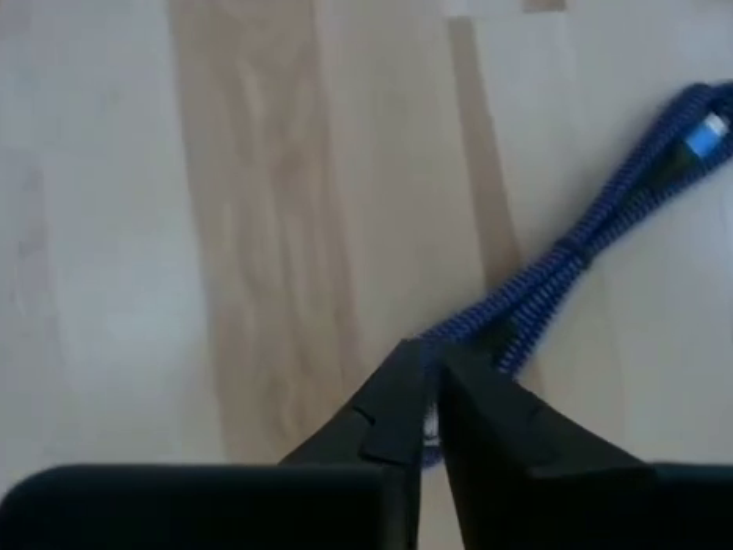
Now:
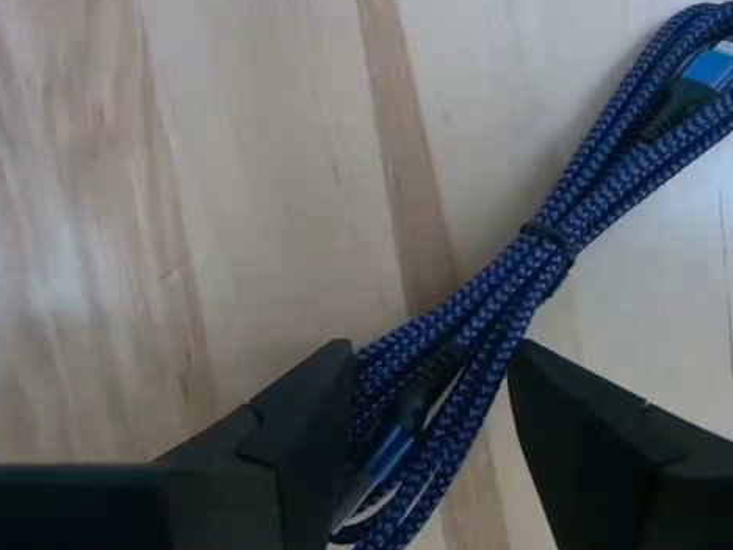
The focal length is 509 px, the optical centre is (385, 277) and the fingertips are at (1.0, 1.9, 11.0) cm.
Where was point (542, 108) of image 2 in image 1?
[583, 140]
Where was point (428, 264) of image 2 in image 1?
[499, 247]
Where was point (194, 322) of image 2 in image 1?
[346, 289]
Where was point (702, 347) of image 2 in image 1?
[712, 322]
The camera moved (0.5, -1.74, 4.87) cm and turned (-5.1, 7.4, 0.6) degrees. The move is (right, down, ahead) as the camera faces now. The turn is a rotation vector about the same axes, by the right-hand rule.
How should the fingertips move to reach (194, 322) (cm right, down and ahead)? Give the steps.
In image 1: (346, 289)
Lens distortion: small
With the camera's turn undone = (346, 289) rotated by (5.1, -7.4, -0.6) degrees = (279, 244)
Parallax in x = 279 − 194 = 85 px
Pixels from centre = 279 − 385 = -106 px
Depth = (focal length × move right − pixels from centre × move ahead) / parallax = (509 × 0.5 − (-106) × 4.87) / 85 = (254.5 − (-516.22)) / 85 = 770.72 / 85 = 9.1 cm
Right of the camera = (x − centre x) × depth / focal length = (194 − 385) × 9.1 / 509 = -3.4 cm
Down from the camera = (y − centre y) × depth / focal length = (322 − 277) × 9.1 / 509 = 0.8 cm
Offset = (right, down, depth) − fingertips = (-3.4, 0.8, 9.1) − (1.0, 1.9, 11.0) = (-4.4, -1.1, -1.9) cm
Between the fingers? maybe
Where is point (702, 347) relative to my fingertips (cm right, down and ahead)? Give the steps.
In image 1: (712, 322)
Lens distortion: small
With the camera's turn undone = (712, 322) rotated by (5.1, -7.4, -0.6) degrees = (625, 272)
Parallax in x = 625 − 702 = -77 px
Pixels from centre = 625 − 385 = 240 px
Depth = (focal length × move right − pixels from centre × move ahead) / parallax = (509 × 0.5 − 240 × 4.87) / (-77) = (254.5 − 1168.8) / (-77) = -914.3 / (-77) = 11.9 cm
Right of the camera = (x − centre x) × depth / focal length = (702 − 385) × 11.9 / 509 = 7.4 cm
Down from the camera = (y − centre y) × depth / focal length = (347 − 277) × 11.9 / 509 = 1.6 cm
Offset = (right, down, depth) − fingertips = (7.4, 1.6, 11.9) − (1.0, 1.9, 11.0) = (6.4, -0.3, 0.9) cm
Between the fingers? no
